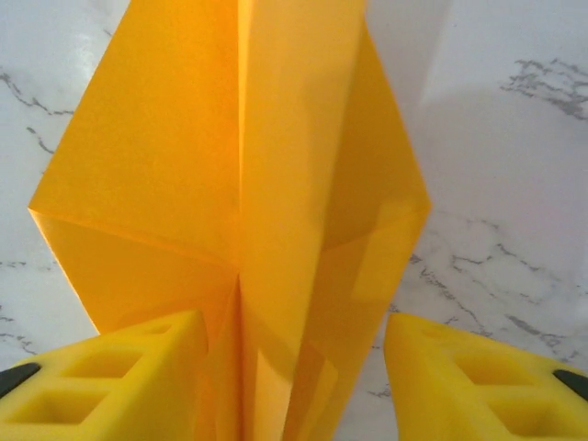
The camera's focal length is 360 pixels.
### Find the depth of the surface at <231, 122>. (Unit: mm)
94

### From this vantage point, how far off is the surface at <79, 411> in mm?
60

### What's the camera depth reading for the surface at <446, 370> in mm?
64

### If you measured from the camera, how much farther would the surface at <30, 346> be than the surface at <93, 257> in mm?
25

